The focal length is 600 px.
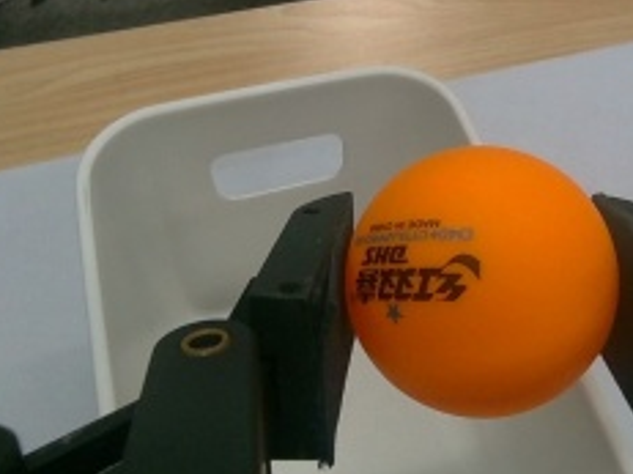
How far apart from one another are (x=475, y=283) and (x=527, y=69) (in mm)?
258

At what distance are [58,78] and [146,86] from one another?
1.85 inches

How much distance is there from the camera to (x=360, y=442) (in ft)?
0.701

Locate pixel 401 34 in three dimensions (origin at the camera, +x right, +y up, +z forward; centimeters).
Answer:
(5.1, 12.0, 34.7)

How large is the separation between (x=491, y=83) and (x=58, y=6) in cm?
144.0

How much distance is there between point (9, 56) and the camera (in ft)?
1.159

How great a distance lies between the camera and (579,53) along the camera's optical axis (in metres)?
0.304

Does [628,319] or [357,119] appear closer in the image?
[628,319]

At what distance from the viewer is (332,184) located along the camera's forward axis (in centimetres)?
20.1

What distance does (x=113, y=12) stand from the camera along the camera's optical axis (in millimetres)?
1467

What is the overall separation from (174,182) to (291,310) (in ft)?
0.382

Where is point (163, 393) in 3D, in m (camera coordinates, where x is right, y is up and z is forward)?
(-0.016, -0.017, 0.067)

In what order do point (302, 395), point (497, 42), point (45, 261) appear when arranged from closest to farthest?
1. point (302, 395)
2. point (45, 261)
3. point (497, 42)

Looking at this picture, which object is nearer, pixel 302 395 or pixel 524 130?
pixel 302 395

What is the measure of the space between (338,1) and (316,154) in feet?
0.446

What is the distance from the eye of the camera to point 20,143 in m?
0.322

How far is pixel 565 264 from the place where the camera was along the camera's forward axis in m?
0.079

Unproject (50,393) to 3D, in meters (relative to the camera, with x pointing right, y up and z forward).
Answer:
(-0.096, -0.057, 0.236)

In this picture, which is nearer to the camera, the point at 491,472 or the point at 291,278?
the point at 291,278

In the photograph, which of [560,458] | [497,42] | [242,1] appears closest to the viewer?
[560,458]

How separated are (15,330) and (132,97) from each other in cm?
14.0

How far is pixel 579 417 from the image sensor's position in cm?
12.9

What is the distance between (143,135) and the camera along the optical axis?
0.165 m
